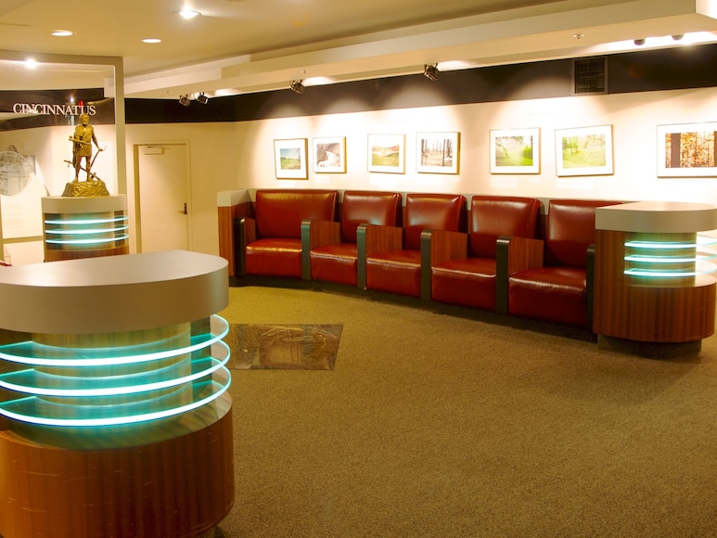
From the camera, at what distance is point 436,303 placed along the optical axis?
26.0 ft

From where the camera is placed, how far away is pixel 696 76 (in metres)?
7.82

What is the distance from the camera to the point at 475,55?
7.60m

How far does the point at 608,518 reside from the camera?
3455mm

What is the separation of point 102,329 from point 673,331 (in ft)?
15.1

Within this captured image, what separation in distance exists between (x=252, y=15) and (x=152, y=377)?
456cm

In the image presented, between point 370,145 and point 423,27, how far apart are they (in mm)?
3173

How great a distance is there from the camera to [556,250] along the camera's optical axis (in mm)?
7418

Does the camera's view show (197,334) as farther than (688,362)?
No

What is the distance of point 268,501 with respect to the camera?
366 centimetres

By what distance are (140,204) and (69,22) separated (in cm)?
556

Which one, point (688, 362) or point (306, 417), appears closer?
point (306, 417)

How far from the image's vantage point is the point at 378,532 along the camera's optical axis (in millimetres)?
3353

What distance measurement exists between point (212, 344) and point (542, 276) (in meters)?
4.33

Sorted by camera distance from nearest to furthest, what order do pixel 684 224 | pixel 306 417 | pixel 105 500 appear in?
pixel 105 500 → pixel 306 417 → pixel 684 224

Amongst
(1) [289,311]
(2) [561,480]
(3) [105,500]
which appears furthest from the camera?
(1) [289,311]

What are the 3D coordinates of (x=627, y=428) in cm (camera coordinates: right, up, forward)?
(160, -94, 456)

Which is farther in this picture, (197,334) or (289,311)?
(289,311)

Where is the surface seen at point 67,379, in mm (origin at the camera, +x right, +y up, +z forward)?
(-1072, -408, 2828)

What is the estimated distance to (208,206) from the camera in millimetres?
12379

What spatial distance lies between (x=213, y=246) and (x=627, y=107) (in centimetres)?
688

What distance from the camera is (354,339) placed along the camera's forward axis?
6805 mm

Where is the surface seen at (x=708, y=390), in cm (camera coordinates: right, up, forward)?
(238, -82, 523)
